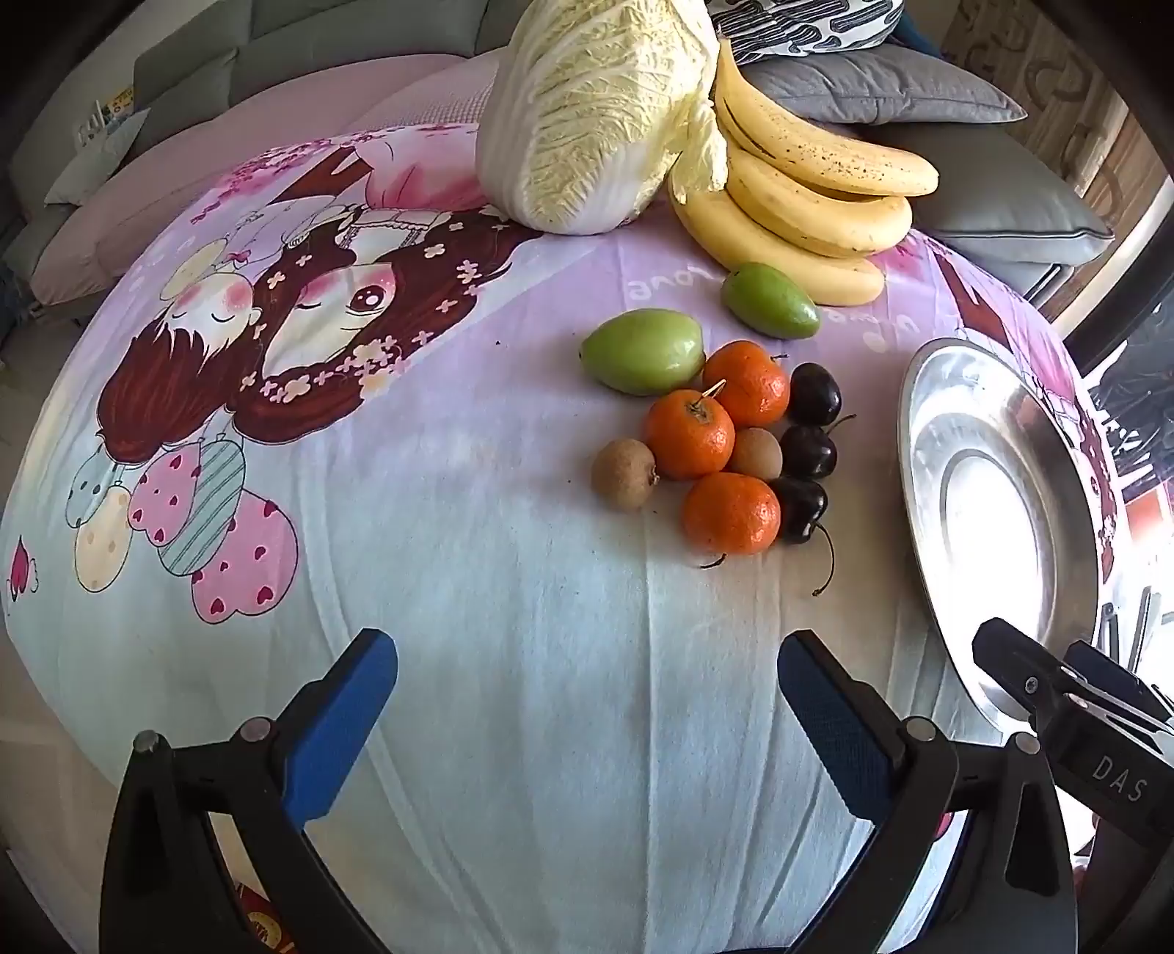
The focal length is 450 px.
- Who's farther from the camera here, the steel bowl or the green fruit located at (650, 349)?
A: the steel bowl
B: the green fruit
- A
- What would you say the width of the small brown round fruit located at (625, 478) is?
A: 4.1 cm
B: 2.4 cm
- B
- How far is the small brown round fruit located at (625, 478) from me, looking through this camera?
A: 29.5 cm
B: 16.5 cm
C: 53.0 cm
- B
